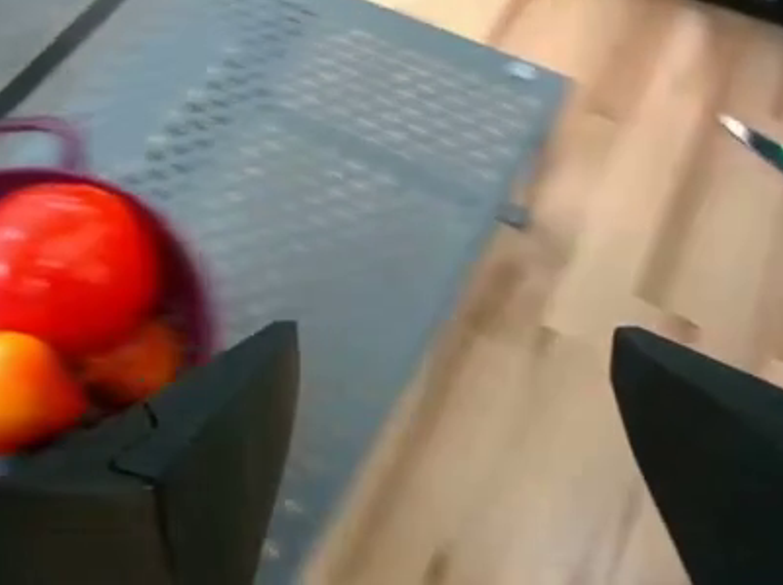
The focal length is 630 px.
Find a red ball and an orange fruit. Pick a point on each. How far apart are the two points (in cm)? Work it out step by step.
Red ball: at (57, 266), depth: about 18.1 cm
Orange fruit: at (10, 398), depth: about 16.4 cm
Difference in the image plane: about 3.4 cm
Depth difference = 18.1 - 16.4 = 1.7 cm
Distance = sqrt(difference in the image plane^2 + depth difference^2) = sqrt(3.4^2 + 1.7^2) = 3.8 cm
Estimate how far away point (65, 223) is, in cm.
18.6
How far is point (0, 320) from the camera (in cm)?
18.0
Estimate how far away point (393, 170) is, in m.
0.288
